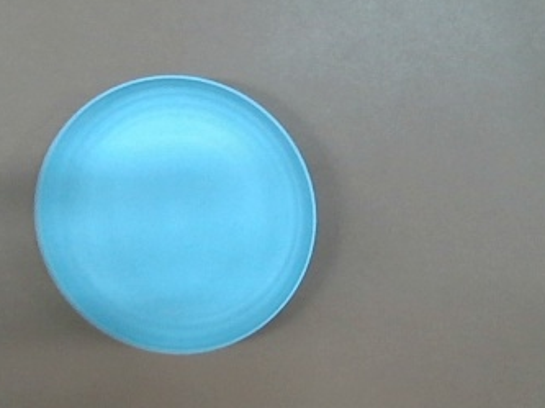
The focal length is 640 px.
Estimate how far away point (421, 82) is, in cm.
43.4
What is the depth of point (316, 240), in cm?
47.0
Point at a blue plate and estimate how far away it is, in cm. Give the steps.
Location: (174, 199)
Endpoints: (36, 214), (315, 214)
Span in pixels = 315 - 36 = 279 px
Real span ≈ 20.5 cm
Distance = focal length × real span / span in pixels = 640 × 20.5 / 279 = 47.0 cm
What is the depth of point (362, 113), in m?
0.442
